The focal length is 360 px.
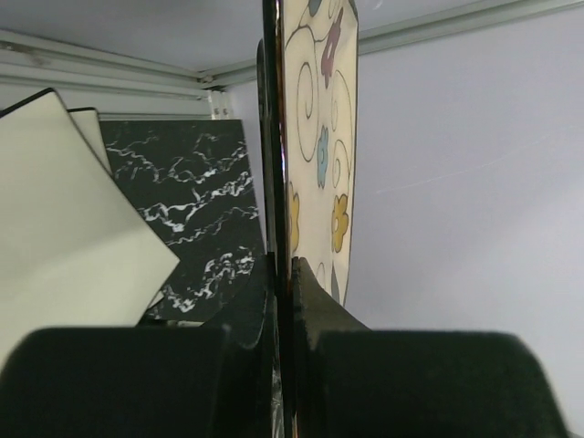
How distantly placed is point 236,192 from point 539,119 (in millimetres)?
483

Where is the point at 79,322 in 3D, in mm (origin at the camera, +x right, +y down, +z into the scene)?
(-188, 88, 309)

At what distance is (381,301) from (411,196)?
0.21 metres

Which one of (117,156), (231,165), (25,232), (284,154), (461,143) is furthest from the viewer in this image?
(231,165)

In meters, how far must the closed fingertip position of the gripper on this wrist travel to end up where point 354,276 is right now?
0.54

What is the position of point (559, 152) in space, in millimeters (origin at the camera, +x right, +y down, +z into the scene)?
(389, -101, 513)

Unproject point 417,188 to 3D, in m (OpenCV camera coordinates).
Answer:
(0.206, -0.056, 0.590)

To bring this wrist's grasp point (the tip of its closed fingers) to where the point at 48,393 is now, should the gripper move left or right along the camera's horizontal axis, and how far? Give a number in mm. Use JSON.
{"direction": "left", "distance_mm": 19}

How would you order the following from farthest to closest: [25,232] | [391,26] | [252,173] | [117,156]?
[252,173] → [391,26] → [117,156] → [25,232]

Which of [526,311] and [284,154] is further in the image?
[526,311]

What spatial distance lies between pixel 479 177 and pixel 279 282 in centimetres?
54.1

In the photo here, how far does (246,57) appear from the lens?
1.836ft

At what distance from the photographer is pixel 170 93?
0.50 meters

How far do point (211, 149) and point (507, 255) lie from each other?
50.7 cm

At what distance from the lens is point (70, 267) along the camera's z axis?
0.31 m

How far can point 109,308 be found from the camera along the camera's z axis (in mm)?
335

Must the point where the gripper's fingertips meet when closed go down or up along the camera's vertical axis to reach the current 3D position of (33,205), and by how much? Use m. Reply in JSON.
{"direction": "up", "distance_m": 0.033}

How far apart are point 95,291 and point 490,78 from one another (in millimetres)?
579

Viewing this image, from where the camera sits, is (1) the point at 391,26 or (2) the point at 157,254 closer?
(2) the point at 157,254

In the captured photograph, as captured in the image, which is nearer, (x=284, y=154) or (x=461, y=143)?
(x=284, y=154)

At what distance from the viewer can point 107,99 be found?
0.39m

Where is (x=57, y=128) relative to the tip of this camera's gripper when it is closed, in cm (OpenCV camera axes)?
(-19.6, -9.8, 14.5)

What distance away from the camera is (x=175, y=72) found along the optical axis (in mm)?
537

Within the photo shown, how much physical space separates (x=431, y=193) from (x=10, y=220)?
0.55 metres

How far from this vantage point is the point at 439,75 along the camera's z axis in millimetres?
537

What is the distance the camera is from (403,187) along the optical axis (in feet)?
1.96

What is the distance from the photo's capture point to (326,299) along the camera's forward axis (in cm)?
9.7
